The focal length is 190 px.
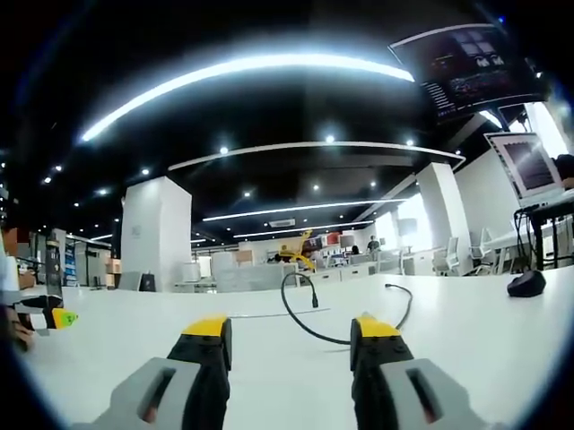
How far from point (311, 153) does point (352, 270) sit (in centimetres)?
223.1

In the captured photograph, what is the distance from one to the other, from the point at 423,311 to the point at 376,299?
21.2cm

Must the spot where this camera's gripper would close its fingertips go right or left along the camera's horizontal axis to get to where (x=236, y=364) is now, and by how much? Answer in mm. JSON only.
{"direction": "left", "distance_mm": 86}

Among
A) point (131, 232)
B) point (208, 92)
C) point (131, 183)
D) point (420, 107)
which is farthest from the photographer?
point (131, 183)

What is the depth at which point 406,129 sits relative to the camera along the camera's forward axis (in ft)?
8.614

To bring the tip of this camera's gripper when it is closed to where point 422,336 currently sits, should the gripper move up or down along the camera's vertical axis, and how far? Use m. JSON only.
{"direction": "down", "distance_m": 0.101}

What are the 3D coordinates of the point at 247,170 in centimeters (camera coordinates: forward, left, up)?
(373.9, 87.9, 119.2)

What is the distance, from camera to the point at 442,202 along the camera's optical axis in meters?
3.055

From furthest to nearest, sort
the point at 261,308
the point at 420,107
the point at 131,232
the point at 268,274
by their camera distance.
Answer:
the point at 131,232, the point at 420,107, the point at 268,274, the point at 261,308

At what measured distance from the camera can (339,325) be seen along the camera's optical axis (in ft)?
1.115

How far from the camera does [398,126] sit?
8.467 feet

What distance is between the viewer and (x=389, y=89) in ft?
5.990

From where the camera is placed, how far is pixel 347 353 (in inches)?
8.41

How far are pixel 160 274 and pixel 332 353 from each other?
2975 mm

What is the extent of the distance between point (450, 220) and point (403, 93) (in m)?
2.680

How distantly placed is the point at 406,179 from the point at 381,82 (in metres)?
3.627

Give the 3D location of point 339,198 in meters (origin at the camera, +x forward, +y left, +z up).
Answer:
(5.618, -1.519, 0.910)

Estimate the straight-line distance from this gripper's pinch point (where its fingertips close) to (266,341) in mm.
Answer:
235

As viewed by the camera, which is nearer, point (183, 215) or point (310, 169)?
point (183, 215)

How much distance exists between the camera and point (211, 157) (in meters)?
2.711

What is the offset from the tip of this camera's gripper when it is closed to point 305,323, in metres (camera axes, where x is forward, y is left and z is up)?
(0.257, -0.024, -0.158)

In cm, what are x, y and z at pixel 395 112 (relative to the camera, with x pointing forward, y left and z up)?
(226.6, -167.9, 184.9)

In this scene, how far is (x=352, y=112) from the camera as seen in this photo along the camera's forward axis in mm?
2370

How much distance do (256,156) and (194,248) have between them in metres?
3.868

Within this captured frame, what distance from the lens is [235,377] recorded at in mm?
172

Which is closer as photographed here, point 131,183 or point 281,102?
point 281,102

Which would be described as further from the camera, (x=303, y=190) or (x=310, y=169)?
(x=303, y=190)
